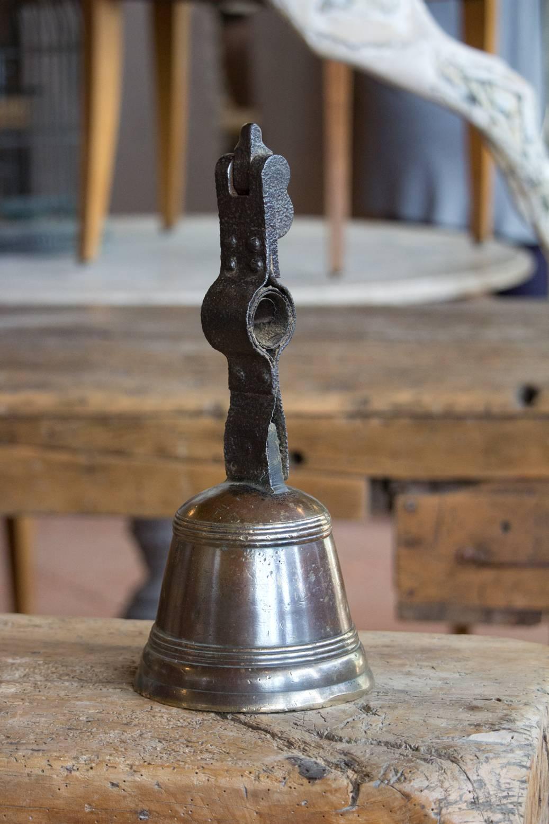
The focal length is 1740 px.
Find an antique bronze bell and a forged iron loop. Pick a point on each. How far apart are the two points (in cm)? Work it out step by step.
Antique bronze bell: pixel (254, 519), depth ~ 80.9 cm
Forged iron loop: pixel (253, 307), depth ~ 79.5 cm
Offset in the image plane ~ 9.8 cm
Depth offset = 80.9 - 79.5 = 1.4 cm
Straight-line distance = sqrt(offset in the image plane**2 + depth offset**2) = sqrt(9.8**2 + 1.4**2) = 9.9 cm
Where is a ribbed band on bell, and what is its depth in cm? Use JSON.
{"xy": [252, 653], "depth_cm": 79.2}
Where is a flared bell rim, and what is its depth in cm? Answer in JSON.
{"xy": [257, 680], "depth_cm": 78.9}
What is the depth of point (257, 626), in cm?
79.6
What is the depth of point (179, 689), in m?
0.799
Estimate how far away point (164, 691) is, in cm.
80.3
